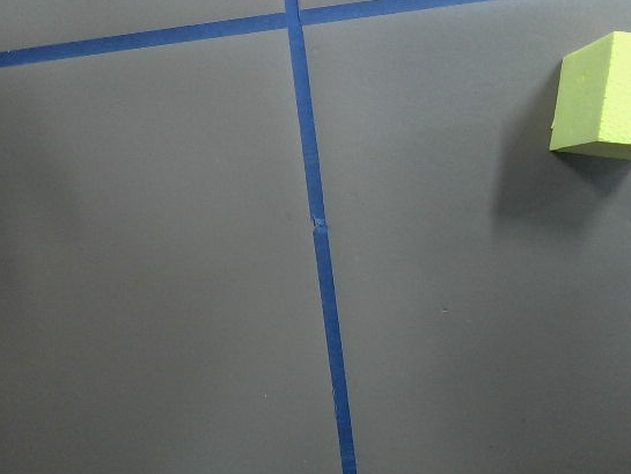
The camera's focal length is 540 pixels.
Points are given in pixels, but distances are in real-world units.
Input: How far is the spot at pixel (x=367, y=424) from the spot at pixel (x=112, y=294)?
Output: It's about 19.6 cm.
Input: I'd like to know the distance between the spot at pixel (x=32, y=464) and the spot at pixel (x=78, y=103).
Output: About 25.4 cm.
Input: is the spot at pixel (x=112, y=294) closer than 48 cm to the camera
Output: yes
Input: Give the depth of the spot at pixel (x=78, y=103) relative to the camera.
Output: Roughly 35.1 cm.
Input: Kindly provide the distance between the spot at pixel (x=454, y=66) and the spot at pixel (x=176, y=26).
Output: I'd say 18.2 cm.
